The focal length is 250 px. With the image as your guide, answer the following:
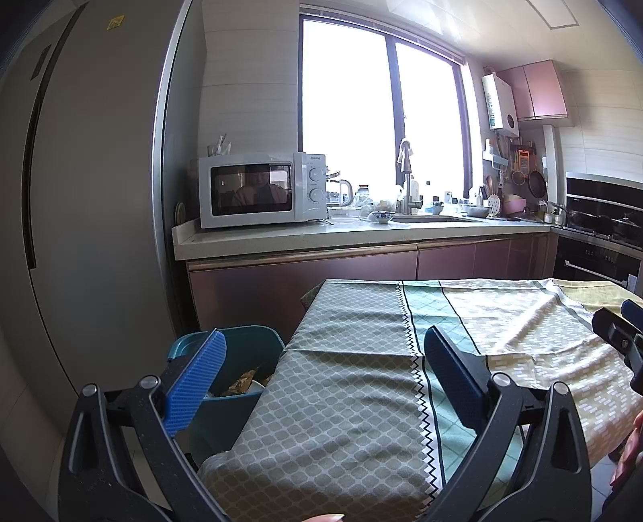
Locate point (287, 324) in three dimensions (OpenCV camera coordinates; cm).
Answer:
(-10.7, 19.0, 70.3)

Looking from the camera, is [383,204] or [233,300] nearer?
[233,300]

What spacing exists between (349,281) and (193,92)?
37.42 inches

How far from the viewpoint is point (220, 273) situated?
61.1 cm

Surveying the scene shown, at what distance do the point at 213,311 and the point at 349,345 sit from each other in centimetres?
47.3

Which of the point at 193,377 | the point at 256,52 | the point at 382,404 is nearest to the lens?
the point at 193,377

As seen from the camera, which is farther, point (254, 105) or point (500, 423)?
point (254, 105)

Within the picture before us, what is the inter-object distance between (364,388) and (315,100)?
1.44 m

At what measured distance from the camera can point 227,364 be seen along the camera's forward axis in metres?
0.42

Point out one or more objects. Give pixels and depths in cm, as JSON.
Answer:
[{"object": "cloth", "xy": [345, 385], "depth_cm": 22.8}]

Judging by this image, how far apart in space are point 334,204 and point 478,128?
1447mm

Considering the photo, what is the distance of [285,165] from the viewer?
2.550 feet

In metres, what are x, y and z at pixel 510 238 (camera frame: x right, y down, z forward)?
(0.959, -0.106, 1.006)

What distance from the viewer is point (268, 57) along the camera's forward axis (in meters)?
0.95

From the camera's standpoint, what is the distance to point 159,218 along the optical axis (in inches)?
19.16

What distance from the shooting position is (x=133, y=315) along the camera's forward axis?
46.7 cm

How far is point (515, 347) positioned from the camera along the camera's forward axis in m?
0.25

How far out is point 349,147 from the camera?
1.34 metres
